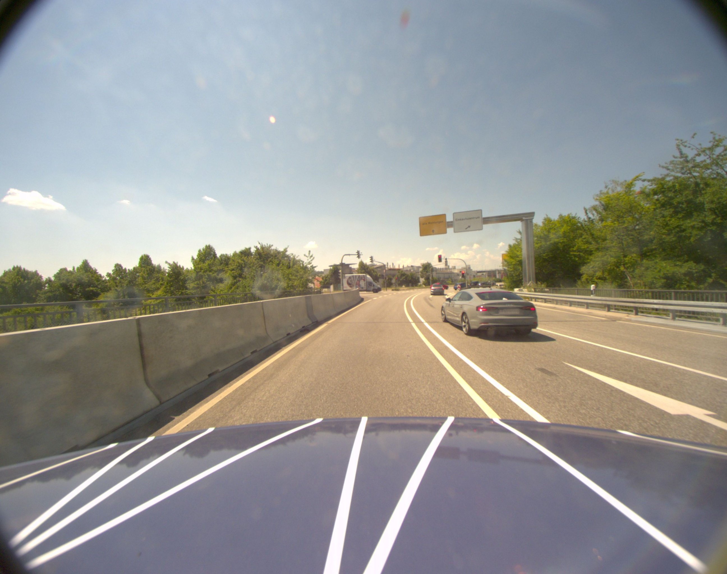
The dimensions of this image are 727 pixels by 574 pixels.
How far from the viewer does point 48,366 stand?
7.68 ft

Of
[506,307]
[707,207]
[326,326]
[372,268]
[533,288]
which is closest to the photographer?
[506,307]

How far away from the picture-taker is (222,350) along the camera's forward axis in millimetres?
4867

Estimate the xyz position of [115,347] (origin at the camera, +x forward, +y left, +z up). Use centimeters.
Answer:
(297, 289, -66)

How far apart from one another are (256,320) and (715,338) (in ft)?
40.0

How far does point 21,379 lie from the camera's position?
7.04 ft

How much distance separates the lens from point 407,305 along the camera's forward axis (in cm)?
1891

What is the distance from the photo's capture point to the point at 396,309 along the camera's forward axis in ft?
52.2

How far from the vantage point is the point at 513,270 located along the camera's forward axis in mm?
30450

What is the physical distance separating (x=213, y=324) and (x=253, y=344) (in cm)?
147

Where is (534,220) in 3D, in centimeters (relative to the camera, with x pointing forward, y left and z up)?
(2373, -1574, 648)

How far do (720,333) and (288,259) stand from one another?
2923 centimetres

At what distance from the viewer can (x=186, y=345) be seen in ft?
13.2

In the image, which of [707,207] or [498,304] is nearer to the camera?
[498,304]

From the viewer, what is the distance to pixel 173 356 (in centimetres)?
375

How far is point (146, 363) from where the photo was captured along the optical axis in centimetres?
332

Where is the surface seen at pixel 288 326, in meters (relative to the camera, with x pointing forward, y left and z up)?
(8.18, 2.45, -1.18)

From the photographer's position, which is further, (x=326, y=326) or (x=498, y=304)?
(x=326, y=326)

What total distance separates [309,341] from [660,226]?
19901mm

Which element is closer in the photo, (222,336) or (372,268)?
(222,336)

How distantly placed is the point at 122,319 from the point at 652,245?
82.6ft

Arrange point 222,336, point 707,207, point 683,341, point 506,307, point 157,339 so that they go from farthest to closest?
point 707,207
point 683,341
point 506,307
point 222,336
point 157,339

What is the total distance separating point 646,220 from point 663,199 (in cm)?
186
